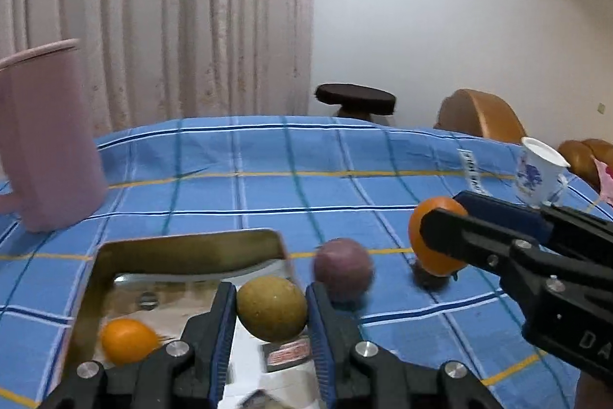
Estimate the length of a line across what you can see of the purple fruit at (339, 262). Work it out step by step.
Physical size ≈ 4.9 cm
Edge pixels: (323, 243), (364, 293)
Size in pixels = sqrt((364 - 323)^2 + (293 - 243)^2) = 65 px
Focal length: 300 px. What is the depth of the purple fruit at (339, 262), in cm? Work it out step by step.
Depth = focal length * physical size / size in pixels = 300 * 4.9 / 65 = 22.6 cm
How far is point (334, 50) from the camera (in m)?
2.322
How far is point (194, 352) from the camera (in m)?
0.079
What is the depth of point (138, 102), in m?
1.127
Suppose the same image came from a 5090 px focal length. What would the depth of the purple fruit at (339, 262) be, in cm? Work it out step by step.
Depth = focal length * physical size / size in pixels = 5090 * 4.9 / 65 = 383.7 cm
